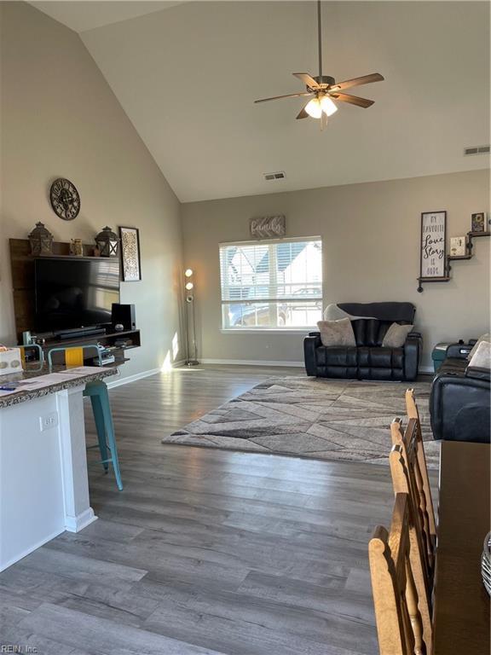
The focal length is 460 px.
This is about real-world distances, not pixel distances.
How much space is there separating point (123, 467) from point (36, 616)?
1.61 metres

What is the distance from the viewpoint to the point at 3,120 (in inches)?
187

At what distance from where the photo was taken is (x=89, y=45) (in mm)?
5754

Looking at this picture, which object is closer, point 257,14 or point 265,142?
point 257,14

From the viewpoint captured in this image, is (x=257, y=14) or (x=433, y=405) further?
(x=257, y=14)

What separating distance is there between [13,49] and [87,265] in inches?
92.9

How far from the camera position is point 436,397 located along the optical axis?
3807mm

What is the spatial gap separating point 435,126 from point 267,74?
7.53ft

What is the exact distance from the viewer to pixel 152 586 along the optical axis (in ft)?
7.13

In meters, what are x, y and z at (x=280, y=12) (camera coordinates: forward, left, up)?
(4.91, -0.38, 3.35)

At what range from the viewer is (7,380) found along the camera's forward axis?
263cm

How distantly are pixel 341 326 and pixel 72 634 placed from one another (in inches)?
214

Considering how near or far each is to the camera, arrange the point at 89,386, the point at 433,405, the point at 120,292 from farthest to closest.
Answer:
the point at 120,292
the point at 433,405
the point at 89,386

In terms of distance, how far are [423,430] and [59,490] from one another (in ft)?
10.1

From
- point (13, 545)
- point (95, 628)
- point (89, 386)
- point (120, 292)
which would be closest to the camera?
point (95, 628)

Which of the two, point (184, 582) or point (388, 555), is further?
point (184, 582)

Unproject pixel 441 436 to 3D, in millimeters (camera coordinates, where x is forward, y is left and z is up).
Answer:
(3855, -1643, -909)

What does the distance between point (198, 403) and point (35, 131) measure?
3.58 metres

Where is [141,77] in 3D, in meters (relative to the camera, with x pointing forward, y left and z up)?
(6.00, 1.36, 3.26)

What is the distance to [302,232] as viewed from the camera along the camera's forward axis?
755cm

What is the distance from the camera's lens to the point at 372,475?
333 cm

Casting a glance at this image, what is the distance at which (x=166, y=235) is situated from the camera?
7836 millimetres

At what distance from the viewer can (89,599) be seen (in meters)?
2.10
